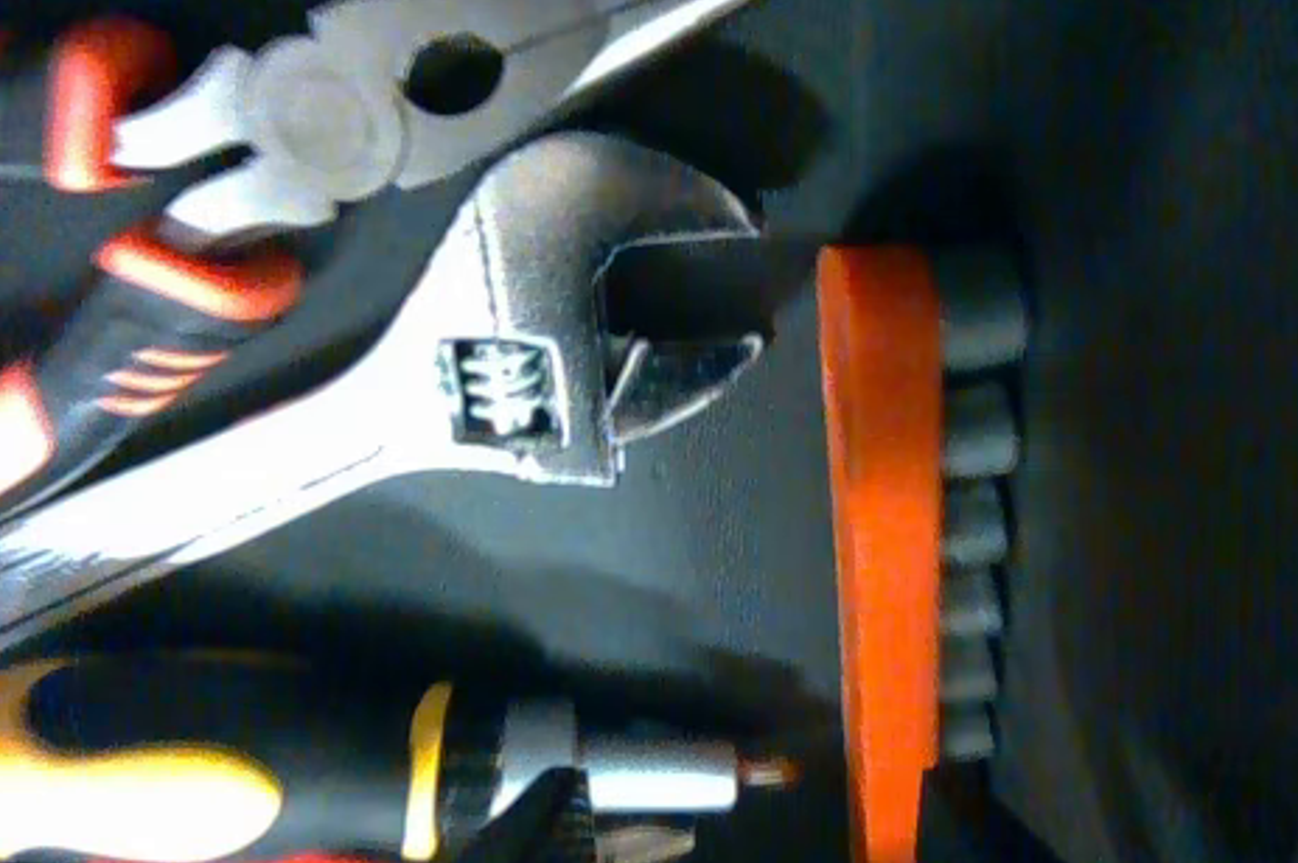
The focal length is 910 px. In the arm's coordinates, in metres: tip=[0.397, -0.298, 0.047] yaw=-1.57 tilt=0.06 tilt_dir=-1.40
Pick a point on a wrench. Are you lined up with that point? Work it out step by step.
Wrench: pixel (475, 393)
Spot straight below the gripper: (738, 586)
Offset right in the picture ≈ -0.033 m
Offset up in the picture ≈ 0.033 m
Picture right, in the arm's axes = (cos(yaw), sin(yaw)) = (cos(-1.57), sin(-1.57)) = (0.001, -1.000)
Picture up, in the arm's axes = (-sin(yaw), cos(yaw)) = (1.000, 0.001)
Move = offset right * picture right + offset up * picture up = -0.033 * (0.001, -1.000) + 0.033 * (1.000, 0.001) = (0.033, 0.033) m
Goal = tip + move = (0.397, -0.298) + (0.033, 0.033) = (0.430, -0.265) m
Length of the move = sqrt(0.033^2 + 0.033^2) = 0.047 m
Lined up (within 0.02 m)? 0.047 >= 0.02, so no
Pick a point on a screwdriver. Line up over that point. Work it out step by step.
Screwdriver: pixel (183, 757)
Spot straight below the gripper: (738, 586)
Offset right in the picture ≈ -0.075 m
Offset up in the picture ≈ -0.013 m
Picture right, in the arm's axes = (cos(yaw), sin(yaw)) = (cos(-1.57), sin(-1.57)) = (0.001, -1.000)
Picture up, in the arm's axes = (-sin(yaw), cos(yaw)) = (1.000, 0.001)
Move = offset right * picture right + offset up * picture up = -0.075 * (0.001, -1.000) + (-0.013) * (1.000, 0.001) = (-0.013, 0.075) m
Goal = tip + move = (0.397, -0.298) + (-0.013, 0.075) = (0.384, -0.223) m
Length of the move = sqrt((-0.013)^2 + 0.075^2) = 0.076 m
Already lined up (within 0.02 m)? 0.076 >= 0.02, so no
